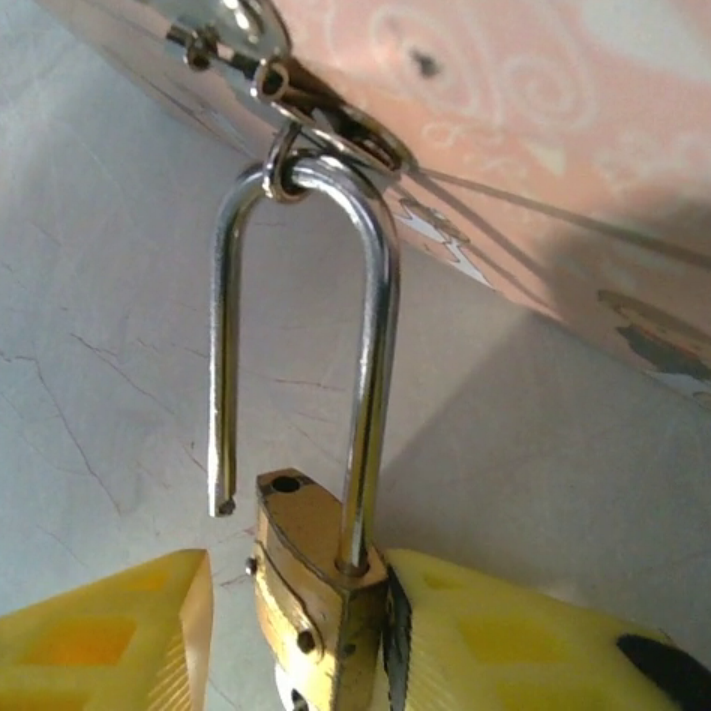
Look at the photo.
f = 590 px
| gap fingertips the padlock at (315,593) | 0.4 in. |
